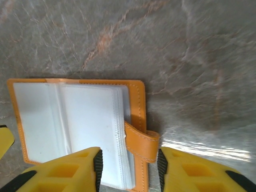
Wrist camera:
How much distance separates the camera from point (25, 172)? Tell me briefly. Its depth is about 6.3 cm.
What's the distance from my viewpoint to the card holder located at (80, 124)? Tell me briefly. The camera is 13.8 cm from the card holder located at (80, 124).
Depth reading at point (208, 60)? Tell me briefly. Somewhere near 9.5 cm.
